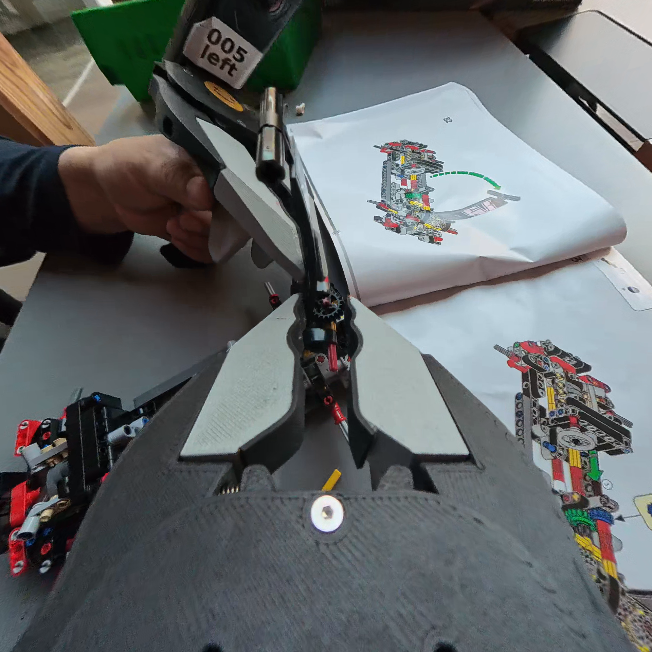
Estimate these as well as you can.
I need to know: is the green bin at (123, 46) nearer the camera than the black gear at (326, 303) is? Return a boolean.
false
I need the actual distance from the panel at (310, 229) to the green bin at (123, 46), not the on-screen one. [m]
Approximately 0.46 metres.
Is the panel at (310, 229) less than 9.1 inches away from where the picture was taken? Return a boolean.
true
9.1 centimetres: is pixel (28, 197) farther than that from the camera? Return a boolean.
true
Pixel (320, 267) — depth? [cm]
It's 14 centimetres away.
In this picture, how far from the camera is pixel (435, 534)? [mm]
Maybe 47 millimetres.
